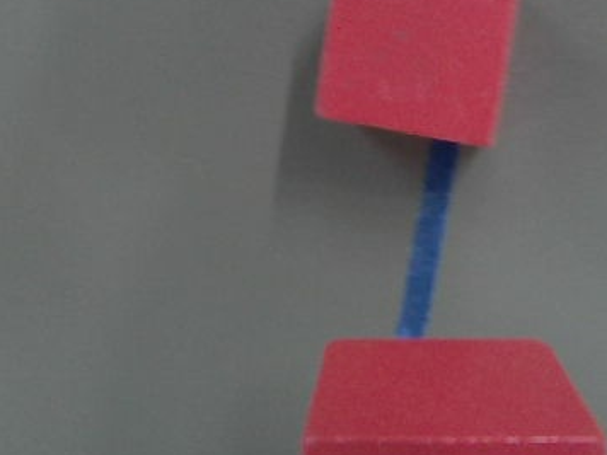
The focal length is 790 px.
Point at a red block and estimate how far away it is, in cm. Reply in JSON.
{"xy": [433, 435], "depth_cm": 13.1}
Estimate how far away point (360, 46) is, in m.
0.216
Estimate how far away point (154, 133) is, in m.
0.275
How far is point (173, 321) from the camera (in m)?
0.276
